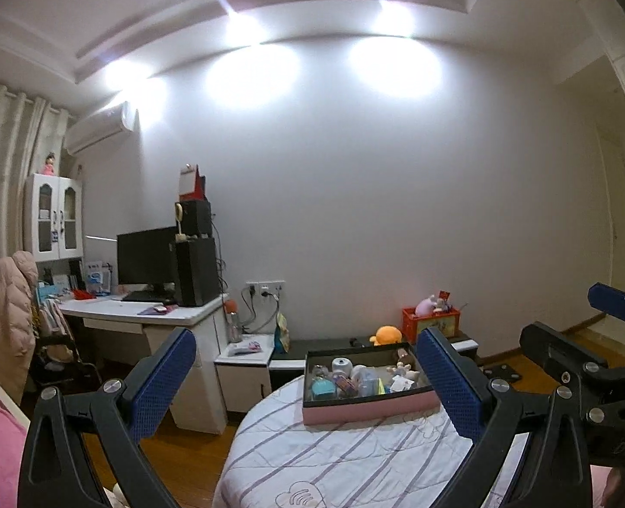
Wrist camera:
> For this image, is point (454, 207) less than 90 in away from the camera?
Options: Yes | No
Yes
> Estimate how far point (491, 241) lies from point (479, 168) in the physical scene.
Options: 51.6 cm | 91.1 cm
51.6 cm
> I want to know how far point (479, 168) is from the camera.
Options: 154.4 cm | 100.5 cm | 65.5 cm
154.4 cm
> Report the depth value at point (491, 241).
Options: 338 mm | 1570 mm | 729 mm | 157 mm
1570 mm
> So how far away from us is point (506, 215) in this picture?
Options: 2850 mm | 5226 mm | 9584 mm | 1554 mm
1554 mm
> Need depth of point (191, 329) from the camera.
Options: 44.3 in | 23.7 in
44.3 in
